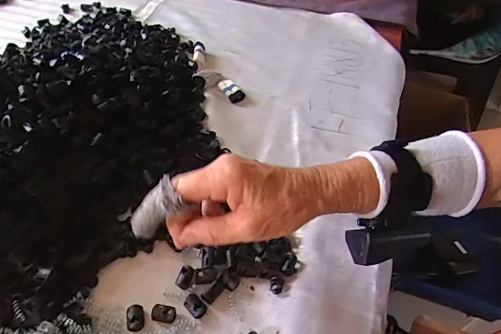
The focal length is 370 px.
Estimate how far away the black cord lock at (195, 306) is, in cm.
32.8
